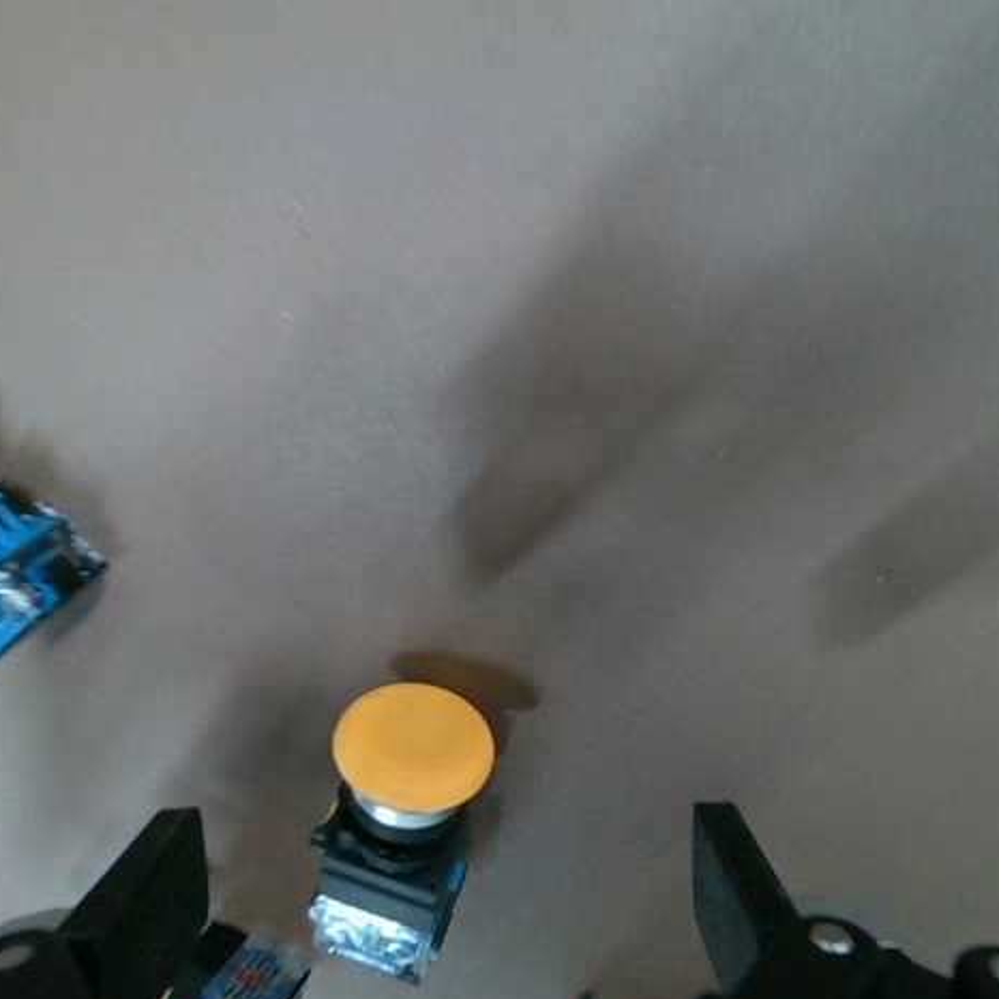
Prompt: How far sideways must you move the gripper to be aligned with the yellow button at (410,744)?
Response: left 1.1 cm

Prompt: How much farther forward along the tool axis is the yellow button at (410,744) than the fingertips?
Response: ~3.5 cm

